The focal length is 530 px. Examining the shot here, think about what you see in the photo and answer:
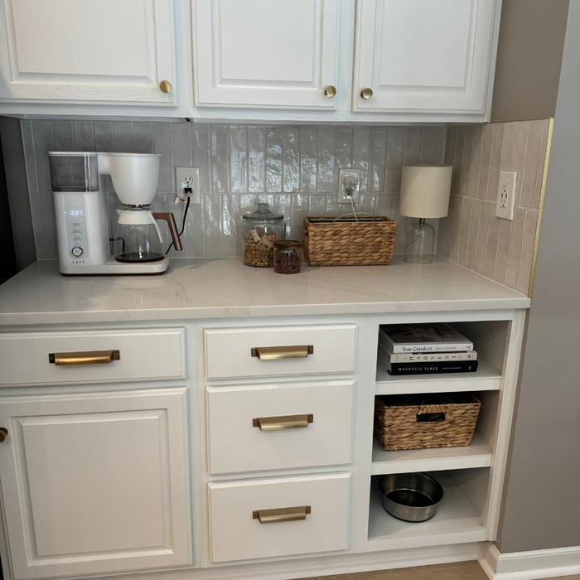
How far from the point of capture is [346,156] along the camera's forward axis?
73.8 inches

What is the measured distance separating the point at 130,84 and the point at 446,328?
1.17 meters

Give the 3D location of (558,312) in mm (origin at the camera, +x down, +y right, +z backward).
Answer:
(62, 730, -1447)

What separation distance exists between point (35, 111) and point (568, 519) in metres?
1.94

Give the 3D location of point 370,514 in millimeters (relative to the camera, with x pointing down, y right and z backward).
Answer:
(723, 261, -1715)

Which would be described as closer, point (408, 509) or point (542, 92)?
point (542, 92)

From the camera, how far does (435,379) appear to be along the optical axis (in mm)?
1522

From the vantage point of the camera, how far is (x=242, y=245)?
1893 millimetres

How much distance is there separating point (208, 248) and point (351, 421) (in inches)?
31.4

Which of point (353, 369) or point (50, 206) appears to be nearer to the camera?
point (353, 369)

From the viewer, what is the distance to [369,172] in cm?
190

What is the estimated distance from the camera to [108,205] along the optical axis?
1782mm

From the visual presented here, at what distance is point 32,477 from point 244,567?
659 millimetres

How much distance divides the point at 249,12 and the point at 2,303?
0.98 metres

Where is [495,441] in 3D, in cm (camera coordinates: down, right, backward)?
(45, 61, -159)

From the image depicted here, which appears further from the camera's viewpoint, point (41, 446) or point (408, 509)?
point (408, 509)

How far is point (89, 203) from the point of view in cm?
155

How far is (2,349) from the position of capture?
4.19 ft

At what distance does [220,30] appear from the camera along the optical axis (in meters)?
1.40

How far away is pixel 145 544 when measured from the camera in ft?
4.83

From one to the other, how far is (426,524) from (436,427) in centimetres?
33
